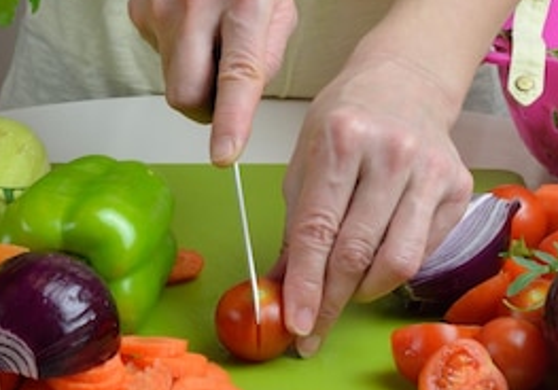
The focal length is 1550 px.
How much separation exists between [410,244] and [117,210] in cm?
20

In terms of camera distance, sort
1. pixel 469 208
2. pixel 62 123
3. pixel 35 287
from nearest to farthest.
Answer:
pixel 35 287 → pixel 469 208 → pixel 62 123

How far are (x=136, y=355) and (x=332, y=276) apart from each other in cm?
13

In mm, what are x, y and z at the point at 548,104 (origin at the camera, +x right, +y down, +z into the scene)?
(214, -72, 1232)

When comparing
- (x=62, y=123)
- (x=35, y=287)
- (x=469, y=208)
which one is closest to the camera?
(x=35, y=287)

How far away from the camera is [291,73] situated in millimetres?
1508

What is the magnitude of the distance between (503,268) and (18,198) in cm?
34

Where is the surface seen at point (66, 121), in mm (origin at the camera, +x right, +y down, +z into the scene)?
(-193, -67, 1415)

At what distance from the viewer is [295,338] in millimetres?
1014

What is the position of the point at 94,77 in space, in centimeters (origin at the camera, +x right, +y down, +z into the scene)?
(-19, -12, 158)

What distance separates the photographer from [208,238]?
1202 mm

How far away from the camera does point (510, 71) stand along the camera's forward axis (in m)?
1.23

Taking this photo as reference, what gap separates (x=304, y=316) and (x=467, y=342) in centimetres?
11

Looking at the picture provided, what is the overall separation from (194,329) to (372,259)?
0.15 metres

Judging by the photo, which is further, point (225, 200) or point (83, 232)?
point (225, 200)

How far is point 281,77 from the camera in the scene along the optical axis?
1511 millimetres

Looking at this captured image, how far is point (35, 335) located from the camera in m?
0.90

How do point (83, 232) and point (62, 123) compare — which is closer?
point (83, 232)

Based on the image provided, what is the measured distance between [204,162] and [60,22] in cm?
32

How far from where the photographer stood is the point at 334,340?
1.05 meters

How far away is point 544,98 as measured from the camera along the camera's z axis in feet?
4.04

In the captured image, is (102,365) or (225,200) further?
(225,200)

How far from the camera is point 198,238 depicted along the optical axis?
1201 mm
